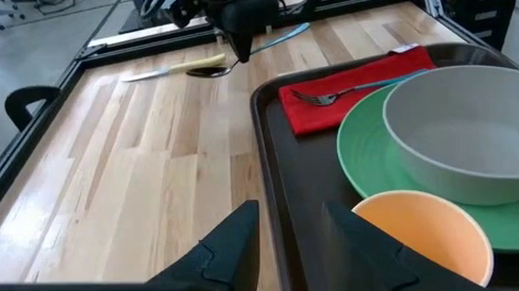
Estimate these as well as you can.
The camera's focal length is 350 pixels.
Query: Left/right offset of the pale grey bowl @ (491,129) with respect to the end effector?
Result: Measured sideways from the fingers, the position of the pale grey bowl is 23.9cm to the right.
Query: Gripper needs to go left or right to reach the cloth @ (312,118)?
Result: Aligning the TCP with the cloth @ (312,118) requires a shift to the right.
Query: Going 10cm along the direction the fingers point: short of the cloth @ (312,118) still?
Result: yes
Query: how far ahead along the gripper direction is the pale grey bowl
Result: Looking down the gripper's axis, the fingertips are behind the pale grey bowl by 26.8cm.
